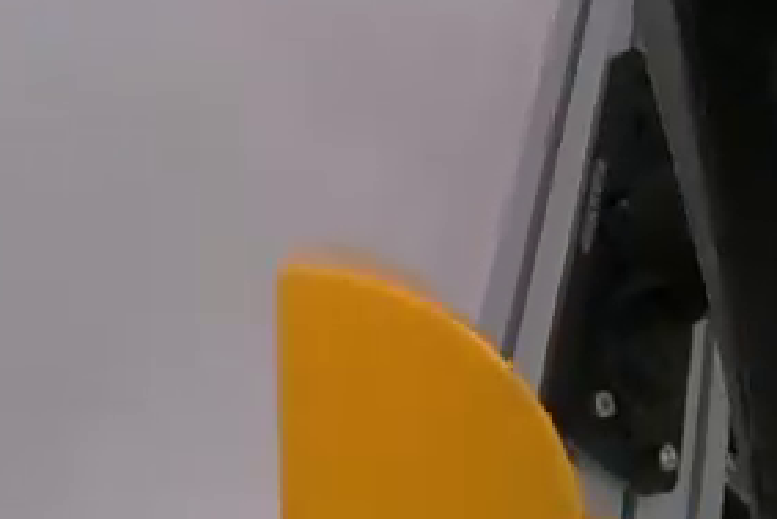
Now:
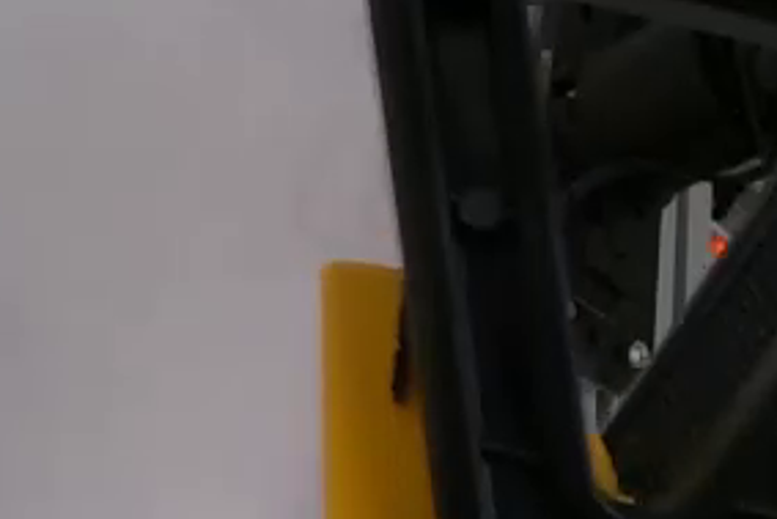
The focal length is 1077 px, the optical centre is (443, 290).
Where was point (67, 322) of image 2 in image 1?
[143, 363]
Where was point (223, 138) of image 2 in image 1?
[298, 208]
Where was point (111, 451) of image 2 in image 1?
[170, 493]
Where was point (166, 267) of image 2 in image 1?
[236, 323]
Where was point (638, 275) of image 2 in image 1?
[669, 383]
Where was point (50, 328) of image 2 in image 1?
[128, 366]
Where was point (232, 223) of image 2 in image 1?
hidden
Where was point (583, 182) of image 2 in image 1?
[626, 288]
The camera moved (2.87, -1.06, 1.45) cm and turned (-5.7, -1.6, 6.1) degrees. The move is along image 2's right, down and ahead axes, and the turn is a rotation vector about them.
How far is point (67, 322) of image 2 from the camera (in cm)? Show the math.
Match in image 1: (143, 363)
Lens distortion: small
Without the rotation = (143, 363) rotated by (5.7, 1.6, -6.1) degrees = (180, 285)
Shift in x = 180 − 67 = 113 px
Pixels from centre = 180 − 443 = -263 px
Depth = (focal length × move right − pixels from centre × move ahead) / shift = (1077 × 2.87 − (-263) × 1.45) / 113 = (3090.99 − (-381.35)) / 113 = 3472.34 / 113 = 30.7 cm
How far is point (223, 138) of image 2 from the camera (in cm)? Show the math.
Match in image 1: (298, 208)
Lens distortion: small
Without the rotation = (298, 208) rotated by (5.7, 1.6, -6.1) degrees = (313, 114)
Shift in x = 313 − 223 = 90 px
Pixels from centre = 313 − 443 = -130 px
Depth = (focal length × move right − pixels from centre × move ahead) / shift = (1077 × 2.87 − (-130) × 1.45) / 90 = (3090.99 − (-188.5)) / 90 = 3279.49 / 90 = 36.4 cm
